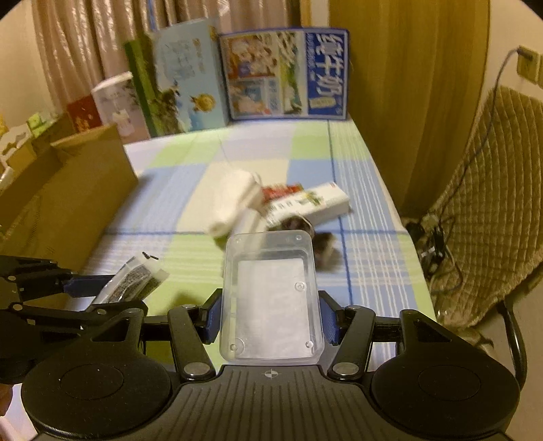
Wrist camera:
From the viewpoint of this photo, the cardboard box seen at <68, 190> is 26.1cm away.
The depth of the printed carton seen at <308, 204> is 30.9cm.
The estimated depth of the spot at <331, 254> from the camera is 28.8cm.
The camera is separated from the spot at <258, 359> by 11.1cm.
